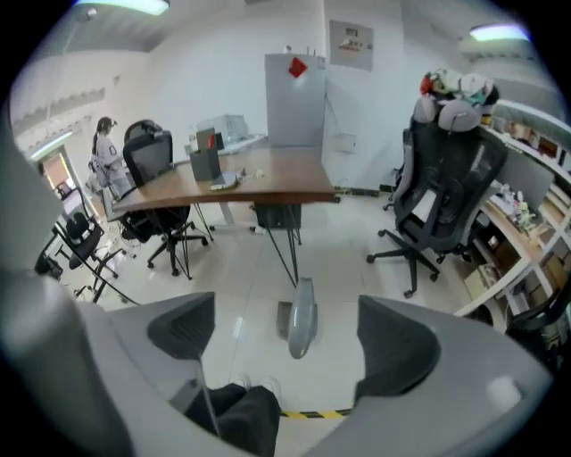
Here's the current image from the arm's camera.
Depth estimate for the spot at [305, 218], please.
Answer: 146.9 cm
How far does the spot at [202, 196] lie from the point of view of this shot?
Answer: 32.6 cm
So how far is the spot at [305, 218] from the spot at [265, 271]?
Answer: 75.1 cm
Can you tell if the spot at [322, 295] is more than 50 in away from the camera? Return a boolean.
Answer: false
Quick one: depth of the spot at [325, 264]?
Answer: 102.1 cm
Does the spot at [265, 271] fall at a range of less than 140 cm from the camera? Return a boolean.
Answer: true
